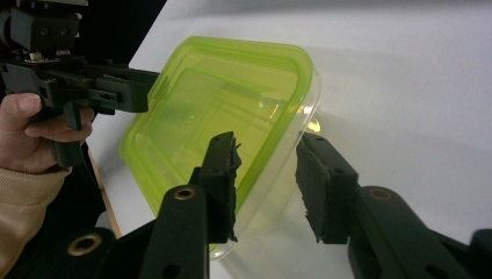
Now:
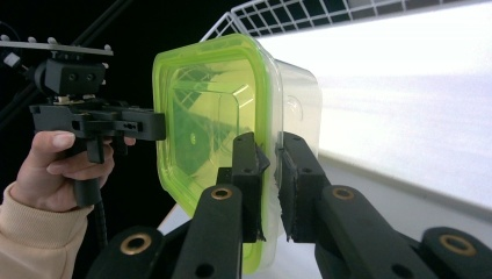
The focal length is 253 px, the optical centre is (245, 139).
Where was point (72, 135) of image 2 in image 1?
moved
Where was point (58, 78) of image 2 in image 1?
moved
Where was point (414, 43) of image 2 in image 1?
out of view
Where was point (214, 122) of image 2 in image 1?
moved
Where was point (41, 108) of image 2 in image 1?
moved
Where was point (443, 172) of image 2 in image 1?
out of view
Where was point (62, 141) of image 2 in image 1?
moved
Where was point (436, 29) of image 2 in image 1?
out of view
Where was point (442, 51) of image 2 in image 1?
out of view
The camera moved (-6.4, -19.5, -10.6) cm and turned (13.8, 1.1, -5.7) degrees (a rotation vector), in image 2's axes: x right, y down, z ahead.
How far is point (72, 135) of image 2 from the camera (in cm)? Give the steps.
In image 1: it moved, so can't triangulate
Estimated depth ≈ 20.9 cm
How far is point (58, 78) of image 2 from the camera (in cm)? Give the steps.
In image 1: it moved, so can't triangulate
Estimated depth ≈ 22.8 cm
